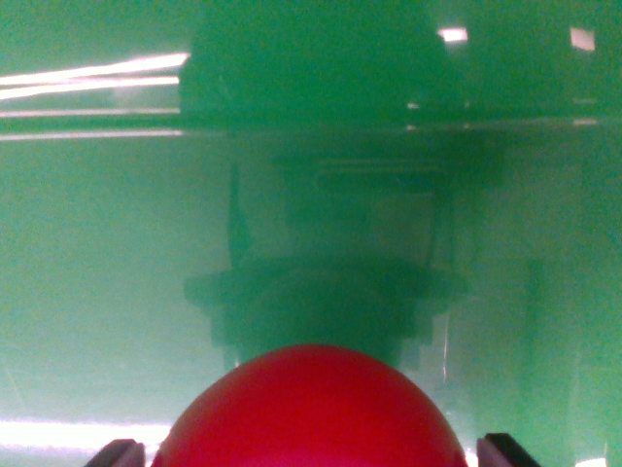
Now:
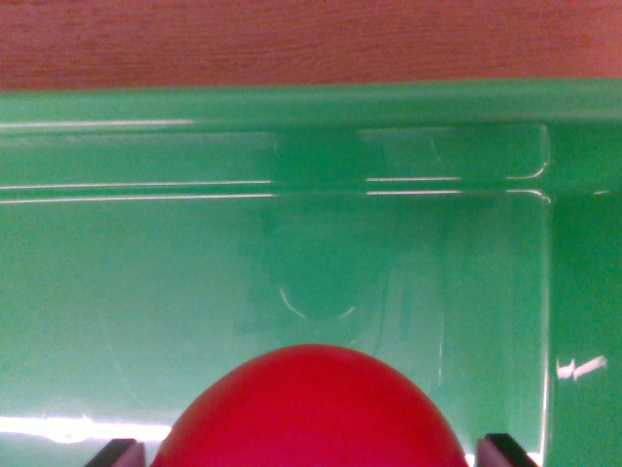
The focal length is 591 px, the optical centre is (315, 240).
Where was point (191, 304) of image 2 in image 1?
[130, 301]
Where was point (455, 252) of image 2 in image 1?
[540, 220]
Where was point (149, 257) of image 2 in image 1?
[62, 228]
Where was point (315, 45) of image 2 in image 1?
out of view
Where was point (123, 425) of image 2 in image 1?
out of view
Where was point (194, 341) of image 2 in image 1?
[135, 359]
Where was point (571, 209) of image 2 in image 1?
out of view
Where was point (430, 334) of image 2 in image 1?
[499, 347]
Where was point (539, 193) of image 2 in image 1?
out of view
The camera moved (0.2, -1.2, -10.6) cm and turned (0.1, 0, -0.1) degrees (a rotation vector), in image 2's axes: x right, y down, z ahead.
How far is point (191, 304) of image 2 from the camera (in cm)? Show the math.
Match in image 1: (130, 301)
Lens distortion: small
With the camera's turn undone = (130, 301) rotated by (-0.1, 0, 0.1) degrees = (130, 302)
Shift in x = 130 - 191 = -61 px
Pixels from centre = 130 - 315 = -185 px
Depth = (focal length * move right - pixels from centre * move ahead) / shift = (591 * 0.2 - (-185) * (-10.6)) / (-61) = (118.2 - 1961) / (-61) = -1842.8 / (-61) = 30.2 cm
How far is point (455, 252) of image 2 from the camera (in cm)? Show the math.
Match in image 1: (540, 220)
Lens distortion: small
With the camera's turn undone = (540, 220) rotated by (-0.1, 0, 0.1) degrees = (540, 221)
Shift in x = 540 - 455 = 85 px
Pixels from centre = 540 - 315 = 225 px
Depth = (focal length * move right - pixels from centre * move ahead) / shift = (591 * 0.2 - 225 * (-10.6)) / 85 = (118.2 - (-2385)) / 85 = 2503.2 / 85 = 29.4 cm
